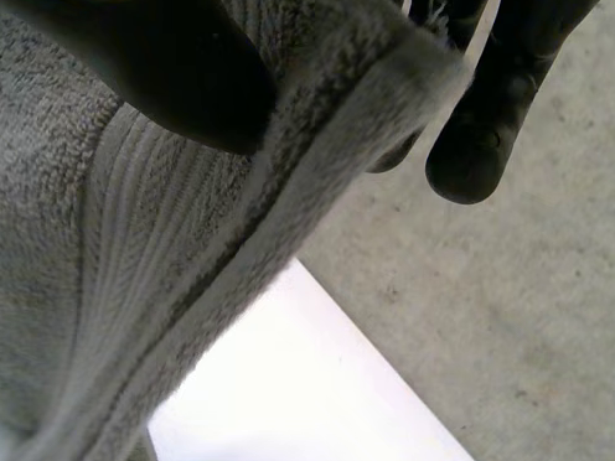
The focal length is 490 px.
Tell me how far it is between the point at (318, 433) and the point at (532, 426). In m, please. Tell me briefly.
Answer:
distance from the point at (318, 433) to the point at (532, 426) is roughly 0.271 m
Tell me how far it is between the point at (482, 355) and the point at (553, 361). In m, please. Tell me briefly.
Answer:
distance from the point at (482, 355) to the point at (553, 361) is roughly 0.083 m
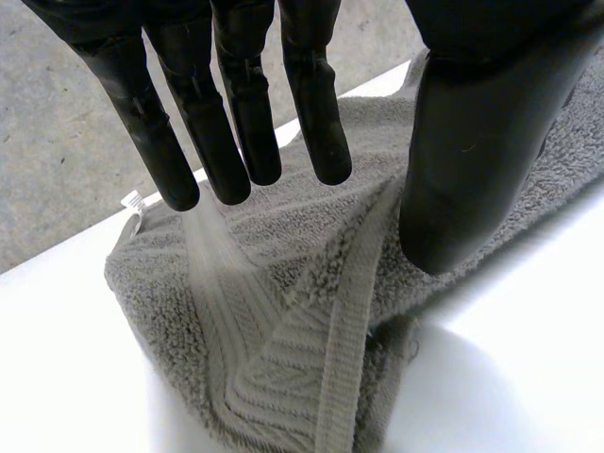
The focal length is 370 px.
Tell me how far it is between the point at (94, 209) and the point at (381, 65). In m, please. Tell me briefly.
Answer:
distance from the point at (94, 209) to the point at (381, 65) is roughly 0.647 m
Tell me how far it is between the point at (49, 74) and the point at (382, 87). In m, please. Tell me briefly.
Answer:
distance from the point at (49, 74) to the point at (382, 87) is roughly 0.559 m
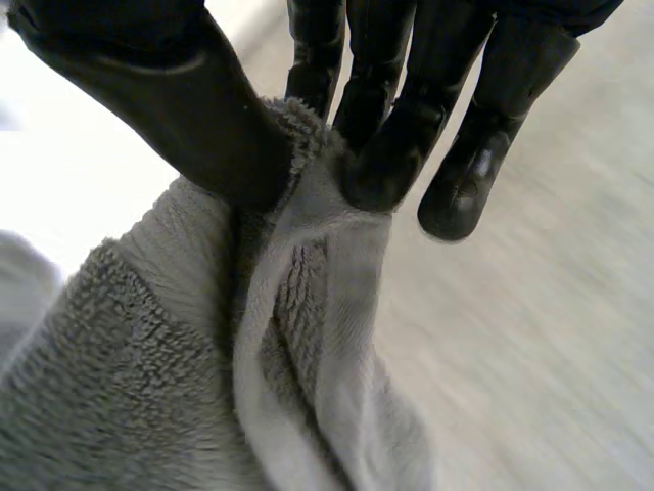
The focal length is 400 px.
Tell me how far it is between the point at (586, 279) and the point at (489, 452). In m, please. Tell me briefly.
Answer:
distance from the point at (586, 279) to the point at (489, 452) is roughly 0.259 m
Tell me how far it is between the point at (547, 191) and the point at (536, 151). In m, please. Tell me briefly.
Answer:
distance from the point at (547, 191) to the point at (536, 151) is roughly 0.060 m
